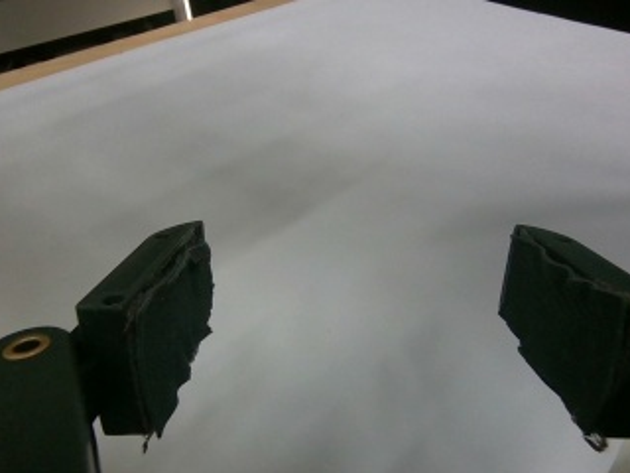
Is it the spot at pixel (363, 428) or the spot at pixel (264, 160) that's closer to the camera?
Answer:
spot at pixel (363, 428)
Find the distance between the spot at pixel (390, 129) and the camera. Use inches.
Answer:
12.9
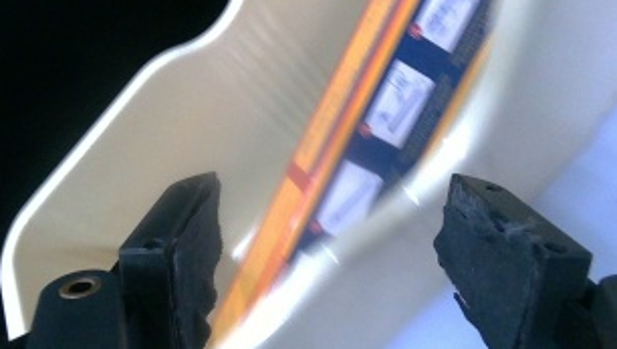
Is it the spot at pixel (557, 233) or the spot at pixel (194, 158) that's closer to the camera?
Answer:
spot at pixel (557, 233)
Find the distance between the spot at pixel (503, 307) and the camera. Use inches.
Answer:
3.1
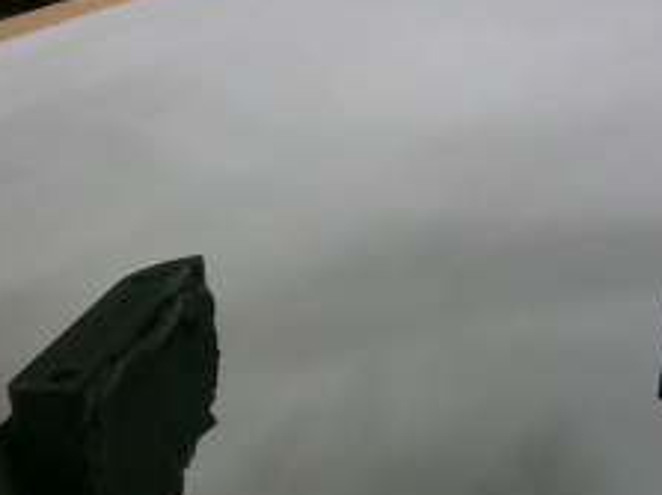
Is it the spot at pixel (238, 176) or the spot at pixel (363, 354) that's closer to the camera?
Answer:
spot at pixel (363, 354)
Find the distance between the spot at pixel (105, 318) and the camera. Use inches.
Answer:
3.3
